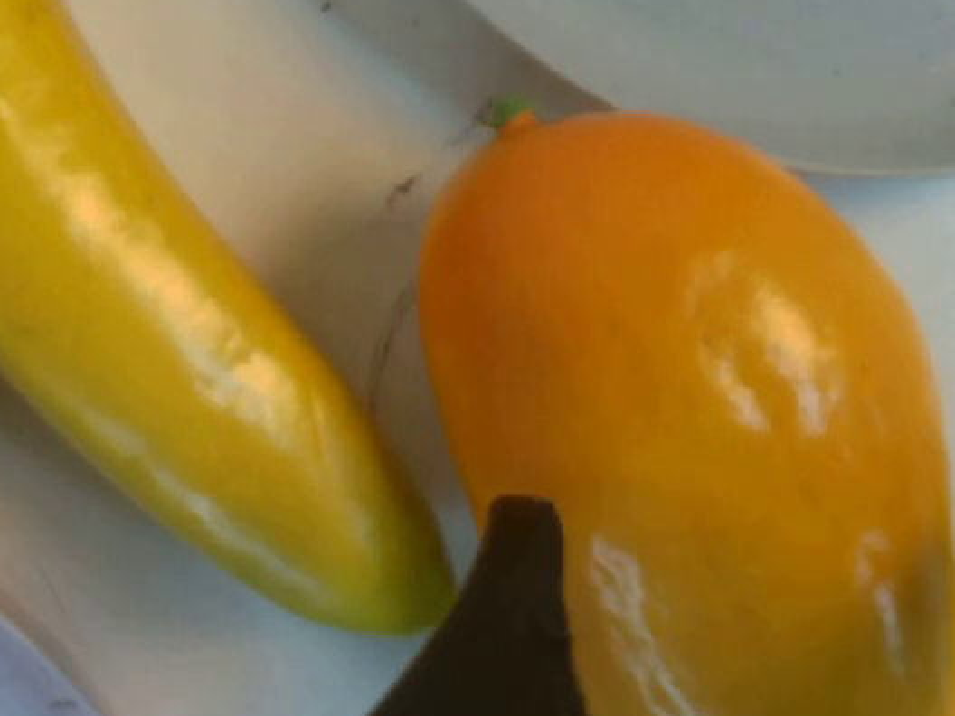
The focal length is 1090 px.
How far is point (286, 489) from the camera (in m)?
0.154
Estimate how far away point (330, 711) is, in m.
0.193
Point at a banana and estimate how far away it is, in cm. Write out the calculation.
Pixel: (49, 230)
Endpoints: (4, 371), (213, 231)
Size in the image = sqrt((213 - 4)**2 + (371 - 231)**2) = 252 px
Real size ~ 3.3 cm
Depth = focal length * real size / size in the image = 1090 * 3.3 / 252 = 14.3 cm
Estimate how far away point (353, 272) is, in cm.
17.6
